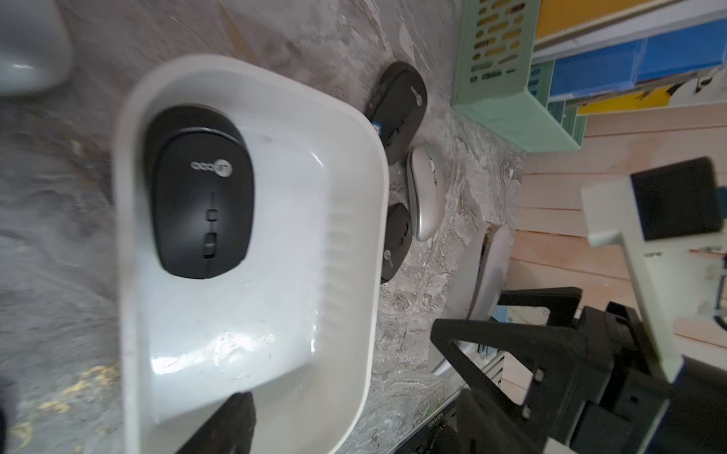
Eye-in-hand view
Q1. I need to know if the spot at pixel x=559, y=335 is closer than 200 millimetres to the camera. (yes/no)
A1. Yes

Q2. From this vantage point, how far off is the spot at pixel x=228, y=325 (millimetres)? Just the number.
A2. 204

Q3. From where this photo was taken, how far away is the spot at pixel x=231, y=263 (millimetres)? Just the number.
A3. 185

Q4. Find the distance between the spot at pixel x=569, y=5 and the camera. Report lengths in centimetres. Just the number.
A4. 29

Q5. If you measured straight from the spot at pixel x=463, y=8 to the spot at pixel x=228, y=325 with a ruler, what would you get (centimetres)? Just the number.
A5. 42

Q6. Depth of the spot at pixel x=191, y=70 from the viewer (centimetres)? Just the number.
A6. 12

